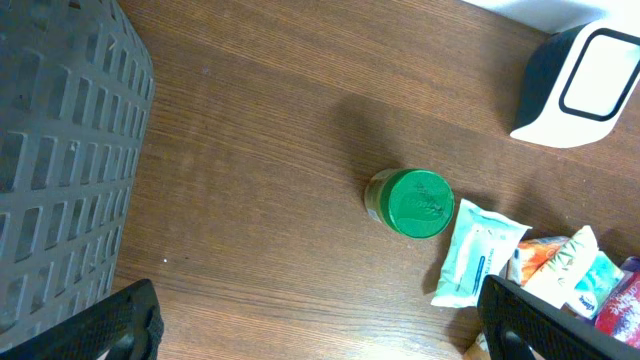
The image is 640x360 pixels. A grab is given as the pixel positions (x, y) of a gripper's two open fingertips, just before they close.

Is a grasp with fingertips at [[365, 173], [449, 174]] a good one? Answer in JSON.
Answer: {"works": true}

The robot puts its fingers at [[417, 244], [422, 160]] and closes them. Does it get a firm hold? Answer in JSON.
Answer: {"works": true}

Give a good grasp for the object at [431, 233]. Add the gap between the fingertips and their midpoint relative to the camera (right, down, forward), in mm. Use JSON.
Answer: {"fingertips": [[399, 243], [417, 160]], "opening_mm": 85, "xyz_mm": [88, 22, 326]}

